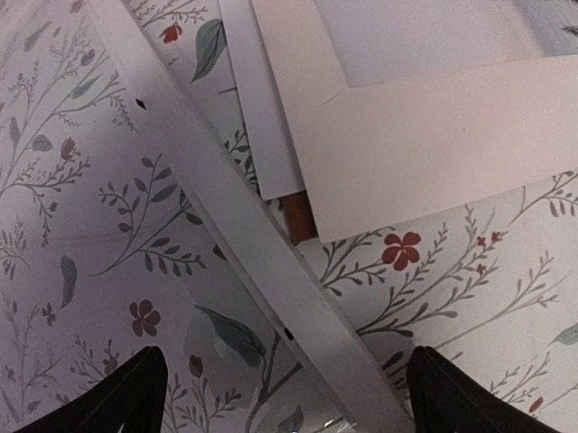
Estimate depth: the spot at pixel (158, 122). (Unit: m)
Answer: About 0.103 m.
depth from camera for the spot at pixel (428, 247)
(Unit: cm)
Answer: About 9.9 cm.
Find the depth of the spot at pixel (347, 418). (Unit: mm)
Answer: About 98 mm.
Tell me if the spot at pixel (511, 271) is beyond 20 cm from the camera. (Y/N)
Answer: N.
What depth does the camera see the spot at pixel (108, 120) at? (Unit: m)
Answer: About 0.124 m.
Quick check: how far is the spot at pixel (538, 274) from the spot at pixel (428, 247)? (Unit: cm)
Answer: About 5.1 cm.
